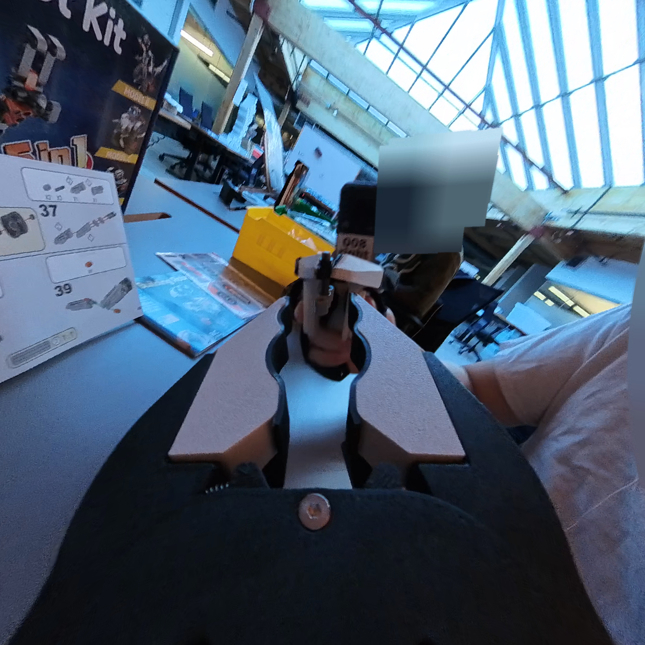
**Question:** Looking at this photo, what's the depth of the axle at pixel column 324, row 283?
**Answer:** about 6.3 in

**Question:** Given 2.1 in, is the point at column 31, row 572 nearer the camera than that? (yes/no)
**Answer:** no

**Question:** So how far away from us is the open instruction booklet at pixel column 62, row 251 in this picture?
**Answer:** about 7.5 in

**Question:** The yellow bin at pixel column 272, row 241 vs the dark kit box at pixel column 70, row 87, which is nearer the lens?
**Answer:** the dark kit box

**Question:** In terms of distance from the camera, by what margin does the point at column 516, row 437 exceed the point at column 147, row 73?
**Answer:** about 9.1 in

**Question:** Give the depth of the point at column 170, row 159 relative to the camera.
**Answer:** about 174.0 in

**Question:** Along the viewing direction, how far away is the point at column 353, row 398?
**Answer:** about 3.0 in

**Question:** Say whether the point at column 614, row 583 is located less than 3.7 in from the camera that shot this. (yes/no)
**Answer:** no

